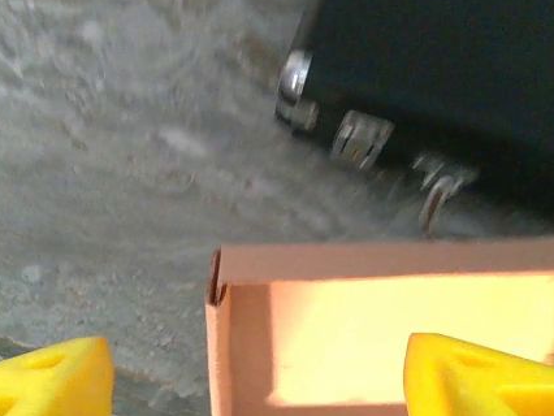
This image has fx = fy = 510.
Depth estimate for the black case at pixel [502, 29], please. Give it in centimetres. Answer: 28.7 cm.
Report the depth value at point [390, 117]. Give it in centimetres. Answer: 26.7 cm.
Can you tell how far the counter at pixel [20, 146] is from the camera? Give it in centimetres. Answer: 30.2 cm.
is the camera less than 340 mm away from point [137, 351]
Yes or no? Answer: Yes.
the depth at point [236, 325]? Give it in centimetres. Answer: 22.7 cm.
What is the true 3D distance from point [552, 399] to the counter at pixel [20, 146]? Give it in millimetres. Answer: 307 mm.
